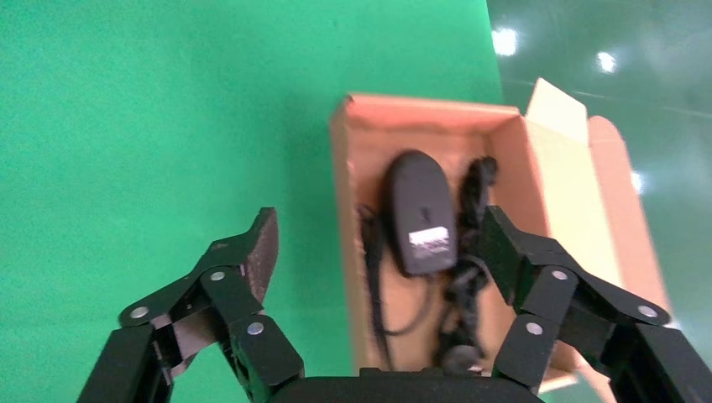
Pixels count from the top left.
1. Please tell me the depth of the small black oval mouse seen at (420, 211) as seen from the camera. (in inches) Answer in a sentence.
The camera sees the small black oval mouse seen at (420, 211) at a depth of 12.0 inches.
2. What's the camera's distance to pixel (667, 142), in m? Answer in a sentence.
Relative to the camera, pixel (667, 142) sits at a depth of 0.529 metres.
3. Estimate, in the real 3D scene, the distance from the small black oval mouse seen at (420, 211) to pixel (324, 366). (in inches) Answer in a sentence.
Going straight from the small black oval mouse seen at (420, 211) to pixel (324, 366) covers 5.6 inches.
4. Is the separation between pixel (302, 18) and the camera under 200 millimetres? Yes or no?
No
